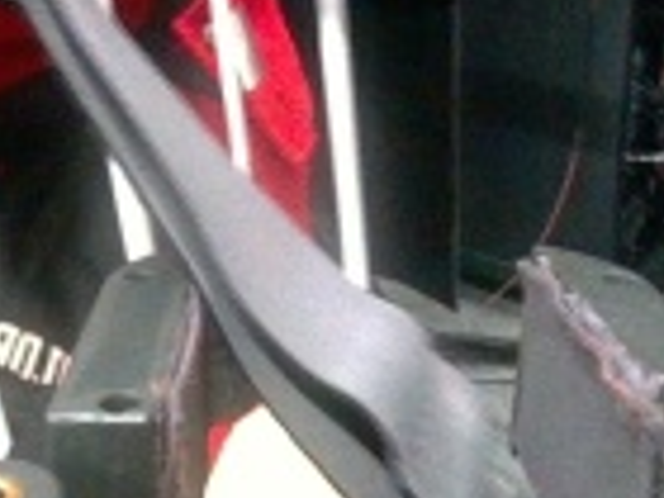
* **the spot at (419, 11) depth estimate (cm):** 135
* **the spot at (97, 391) depth estimate (cm):** 8
* **more distant of the spot at (2, 296) / the spot at (410, 64):** spot at (410, 64)
* **measured depth of the spot at (642, 97) (cm):** 177
* **the spot at (2, 296) → the spot at (642, 97) length (cm):** 154
